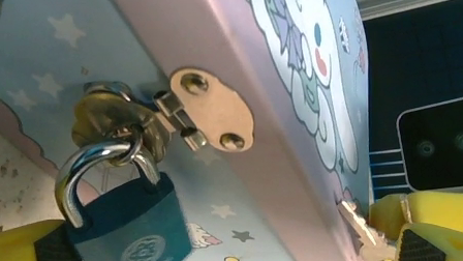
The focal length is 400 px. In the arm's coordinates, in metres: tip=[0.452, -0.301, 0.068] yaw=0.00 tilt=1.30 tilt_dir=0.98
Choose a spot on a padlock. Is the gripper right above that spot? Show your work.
Padlock: pixel (128, 235)
Going straight down, the gripper lands at: (195, 244)
Offset right in the picture ~ -0.022 m
Offset up in the picture ~ 0.000 m
Picture right, in the arm's axes = (cos(yaw), sin(yaw)) = (cos(0.00), sin(0.00)) = (1.000, 0.000)
Picture up, in the arm's axes = (-sin(yaw), cos(yaw)) = (0.000, 1.000)
Move = offset right * picture right + offset up * picture up = -0.022 * (1.000, 0.000) + 0.000 * (0.000, 1.000) = (-0.022, 0.000) m
Target = tip + move = (0.452, -0.301) + (-0.022, 0.000) = (0.430, -0.301) m
Length of the move = sqrt((-0.022)**2 + 0.000**2) = 0.022 m
Lined up (within 0.02 m)? 0.022 >= 0.02, so no
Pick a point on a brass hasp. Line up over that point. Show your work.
Brass hasp: pixel (209, 108)
Going straight down, the gripper lands at: (195, 244)
Offset right in the picture ~ -0.032 m (as if seen from straight overhead; perspective puts the point's pixel right of the landing spot)
Offset up in the picture ~ 0.020 m
Picture right, in the arm's axes = (cos(yaw), sin(yaw)) = (cos(0.00), sin(0.00)) = (1.000, 0.000)
Picture up, in the arm's axes = (-sin(yaw), cos(yaw)) = (0.000, 1.000)
Move = offset right * picture right + offset up * picture up = -0.032 * (1.000, 0.000) + 0.020 * (0.000, 1.000) = (-0.032, 0.020) m
Target = tip + move = (0.452, -0.301) + (-0.032, 0.020) = (0.420, -0.281) m
Length of the move = sqrt((-0.032)**2 + 0.020**2) = 0.038 m
Lined up before the move (within 0.02 m)? 0.038 >= 0.02, so no
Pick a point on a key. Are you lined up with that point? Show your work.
Key: pixel (361, 228)
Going straight down, the gripper lands at: (195, 244)
Offset right in the picture ~ 0.029 m
Offset up in the picture ~ 0.006 m
Picture right, in the arm's axes = (cos(yaw), sin(yaw)) = (cos(0.00), sin(0.00)) = (1.000, 0.000)
Picture up, in the arm's axes = (-sin(yaw), cos(yaw)) = (0.000, 1.000)
Move = offset right * picture right + offset up * picture up = 0.029 * (1.000, 0.000) + 0.006 * (0.000, 1.000) = (0.029, 0.006) m
Target = tip + move = (0.452, -0.301) + (0.029, 0.006) = (0.481, -0.295) m
Length of the move = sqrt(0.029**2 + 0.006**2) = 0.030 m
Lined up (within 0.02 m)? 0.030 >= 0.02, so no
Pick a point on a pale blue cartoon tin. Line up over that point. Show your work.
Pale blue cartoon tin: pixel (260, 2)
Going straight down, the gripper lands at: (195, 244)
Offset right in the picture ~ -0.034 m (as if seen from straight overhead; perspective puts the point's pixel right of the landing spot)
Offset up in the picture ~ 0.038 m
Picture right, in the arm's axes = (cos(yaw), sin(yaw)) = (cos(0.00), sin(0.00)) = (1.000, 0.000)
Picture up, in the arm's axes = (-sin(yaw), cos(yaw)) = (0.000, 1.000)
Move = offset right * picture right + offset up * picture up = -0.034 * (1.000, 0.000) + 0.038 * (0.000, 1.000) = (-0.034, 0.038) m
Target = tip + move = (0.452, -0.301) + (-0.034, 0.038) = (0.418, -0.263) m
Length of the move = sqrt((-0.034)**2 + 0.038**2) = 0.051 m
Lined up before the move (within 0.02 m)? 0.051 >= 0.02, so no
